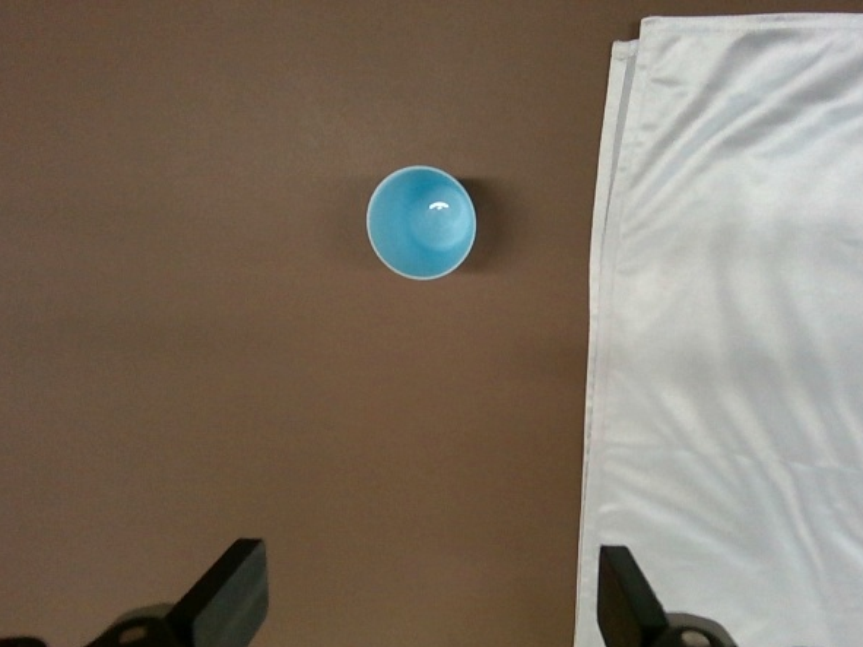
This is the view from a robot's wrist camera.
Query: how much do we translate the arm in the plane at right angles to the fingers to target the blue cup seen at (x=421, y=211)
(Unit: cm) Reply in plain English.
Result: 2.9 centimeters left and 15.5 centimeters up to line up with the blue cup seen at (x=421, y=211).
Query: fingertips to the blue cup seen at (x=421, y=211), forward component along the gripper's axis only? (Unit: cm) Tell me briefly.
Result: Approximately 31.4 centimeters.
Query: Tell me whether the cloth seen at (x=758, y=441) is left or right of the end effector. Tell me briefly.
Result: Right for the cloth seen at (x=758, y=441).
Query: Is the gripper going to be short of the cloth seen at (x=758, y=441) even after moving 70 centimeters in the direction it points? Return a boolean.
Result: false
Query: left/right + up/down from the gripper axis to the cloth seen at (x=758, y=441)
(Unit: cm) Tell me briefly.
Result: You'd move 26.1 centimeters right and 4.0 centimeters down.
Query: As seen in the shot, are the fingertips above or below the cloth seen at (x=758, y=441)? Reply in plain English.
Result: The fingertips appear below the cloth seen at (x=758, y=441) in the shot.
